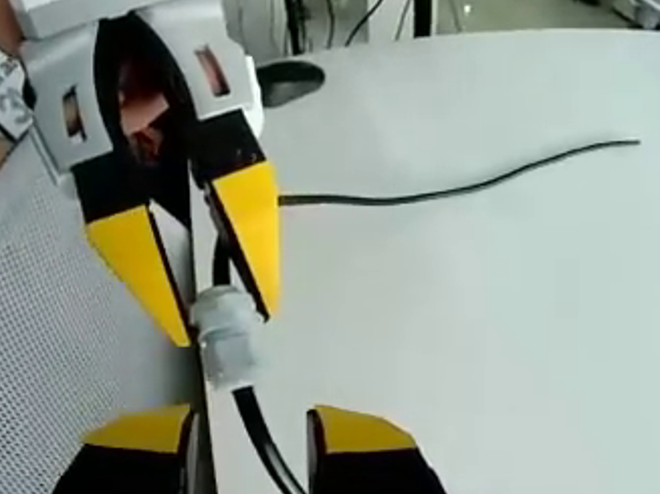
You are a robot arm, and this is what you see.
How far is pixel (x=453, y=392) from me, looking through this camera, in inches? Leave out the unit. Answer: 11.0
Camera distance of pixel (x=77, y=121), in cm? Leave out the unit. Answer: 12.0
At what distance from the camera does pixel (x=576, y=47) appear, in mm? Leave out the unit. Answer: 587
